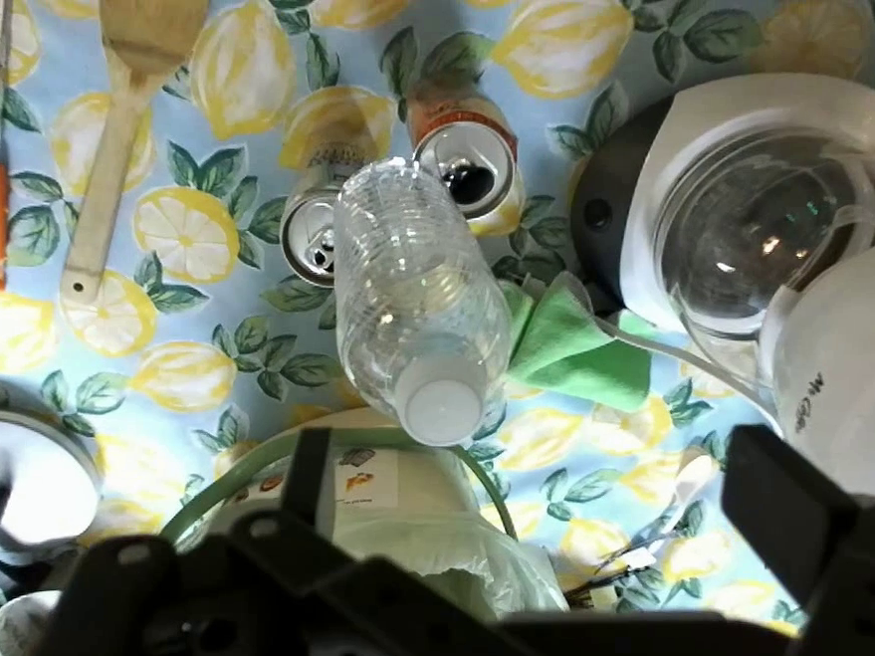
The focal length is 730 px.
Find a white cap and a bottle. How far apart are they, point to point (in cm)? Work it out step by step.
White cap: at (438, 394), depth ≈ 21.8 cm
Bottle: at (425, 322), depth ≈ 23.9 cm
Offset across the image ≈ 2.3 cm
Depth offset = 23.9 - 21.8 = 2.1 cm
Distance = sqrt(offset across the image^2 + depth offset^2) = sqrt(2.3^2 + 2.1^2) = 3.1 cm
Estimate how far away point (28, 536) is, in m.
0.679
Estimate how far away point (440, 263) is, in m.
0.262
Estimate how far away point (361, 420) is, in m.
0.605
